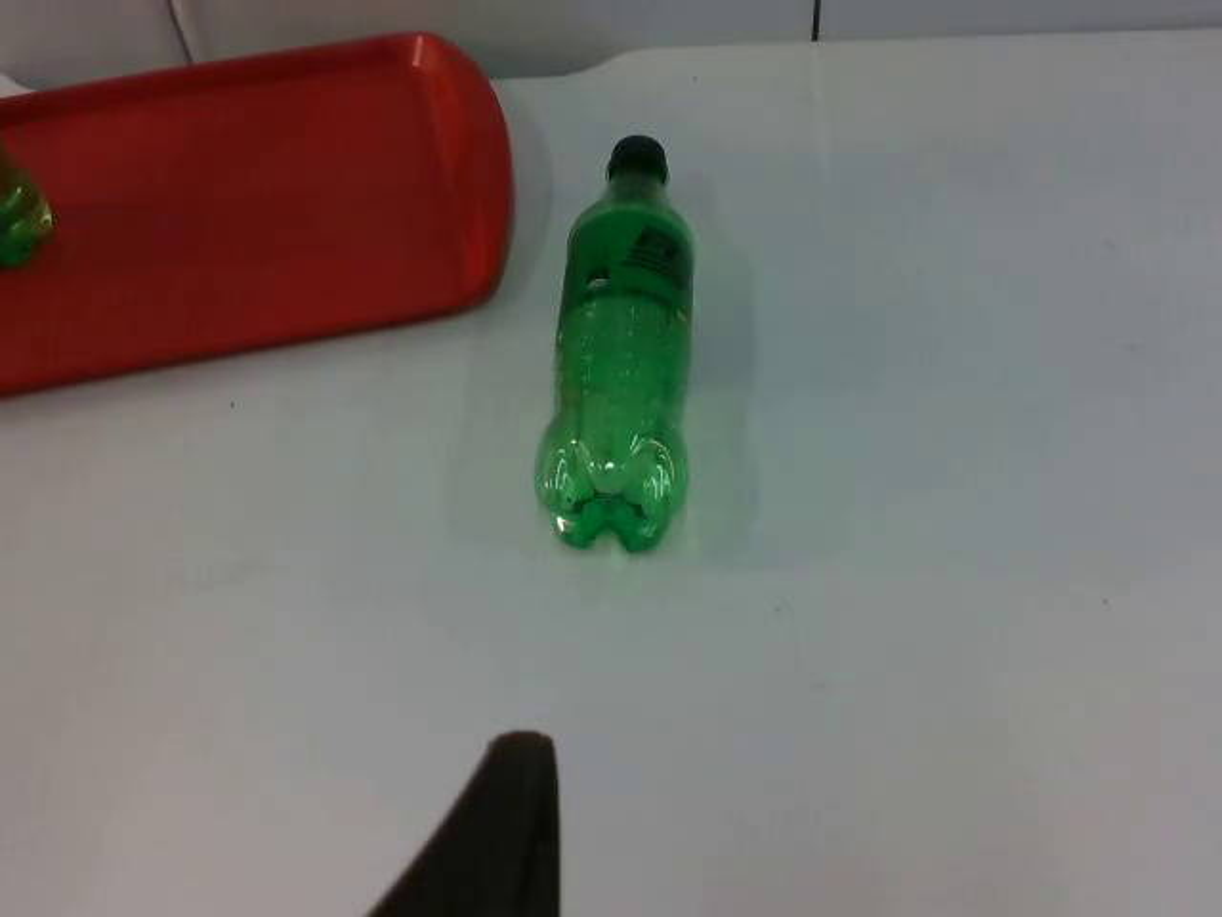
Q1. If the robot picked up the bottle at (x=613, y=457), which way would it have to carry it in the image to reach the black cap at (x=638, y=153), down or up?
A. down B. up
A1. B

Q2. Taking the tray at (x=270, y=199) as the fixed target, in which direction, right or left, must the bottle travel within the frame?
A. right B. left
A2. B

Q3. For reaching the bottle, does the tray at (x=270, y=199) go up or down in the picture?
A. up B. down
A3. B

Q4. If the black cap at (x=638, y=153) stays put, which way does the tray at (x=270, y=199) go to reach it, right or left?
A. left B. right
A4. B

